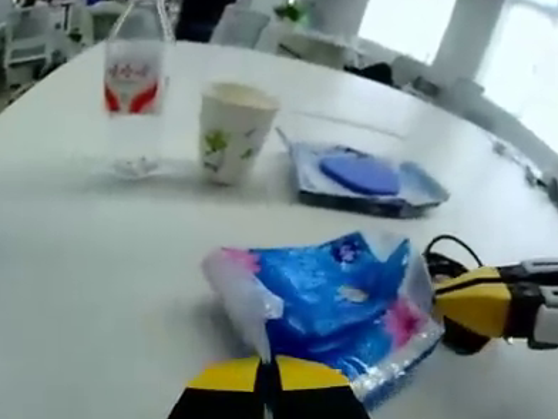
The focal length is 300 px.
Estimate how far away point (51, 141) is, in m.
0.28
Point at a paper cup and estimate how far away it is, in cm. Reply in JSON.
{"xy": [238, 113], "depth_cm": 22.5}
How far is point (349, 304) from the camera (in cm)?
14.7
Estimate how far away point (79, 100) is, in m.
0.37
